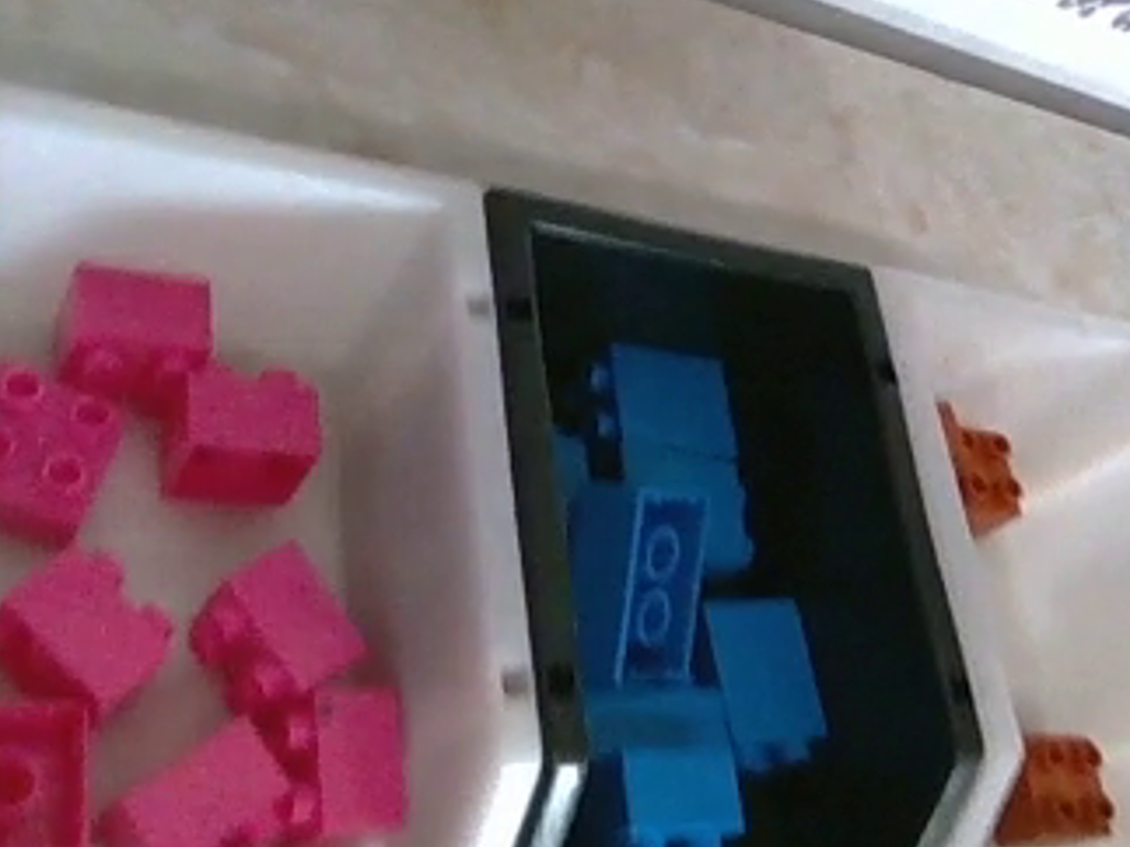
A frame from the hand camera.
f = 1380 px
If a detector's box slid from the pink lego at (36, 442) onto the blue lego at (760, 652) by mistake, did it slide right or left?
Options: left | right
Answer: right
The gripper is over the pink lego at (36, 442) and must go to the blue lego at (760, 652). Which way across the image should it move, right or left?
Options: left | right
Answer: right
